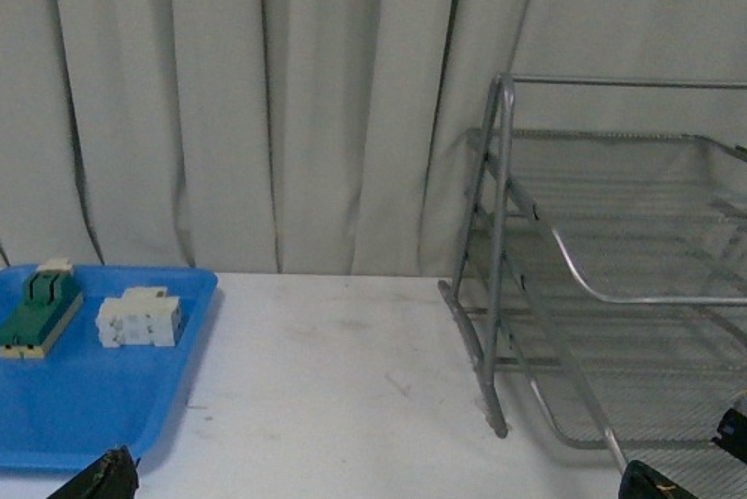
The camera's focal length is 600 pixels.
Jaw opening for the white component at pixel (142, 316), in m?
I'd put it at 0.083 m.

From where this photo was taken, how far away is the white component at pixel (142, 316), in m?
Roughly 0.591 m from the viewpoint.

